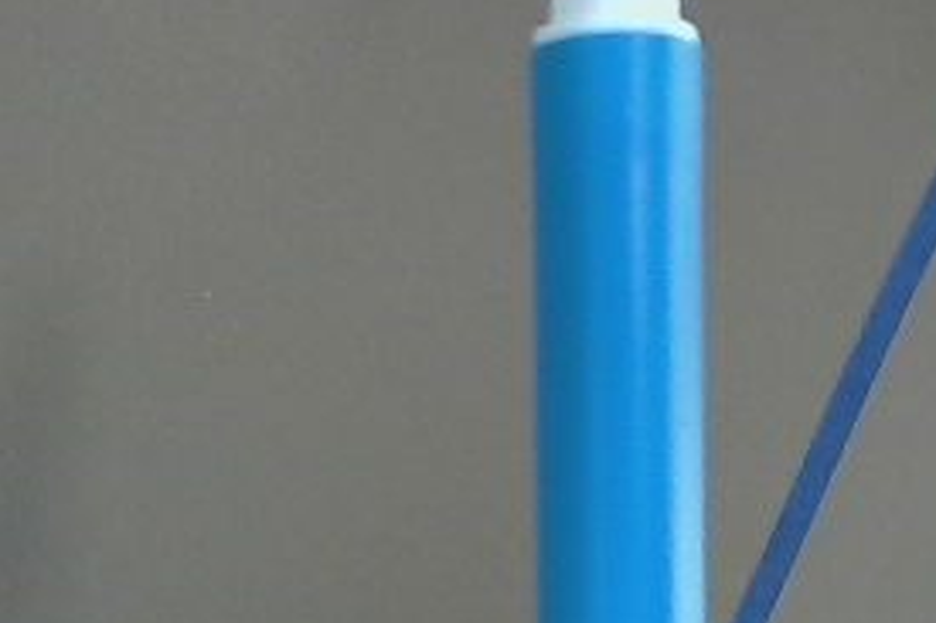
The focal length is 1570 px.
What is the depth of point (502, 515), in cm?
37.9
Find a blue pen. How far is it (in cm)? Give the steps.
Pixel: (614, 73)
Endpoints: (540, 552), (703, 550)
Apparent size = √((703 - 540)² + (552 - 550)²) = 163 px
Actual size ≈ 1.4 cm
Distance from the camera = focal length × actual size / apparent size = 1570 × 1.4 / 163 = 13.5 cm
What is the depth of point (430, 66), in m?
0.347
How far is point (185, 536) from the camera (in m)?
0.356
